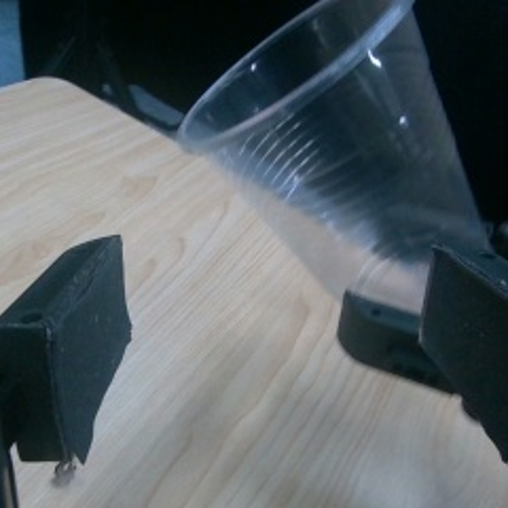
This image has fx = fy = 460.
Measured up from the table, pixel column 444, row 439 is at 0 centimeters.
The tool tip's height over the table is 15 centimeters.
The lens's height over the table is 23 centimeters.
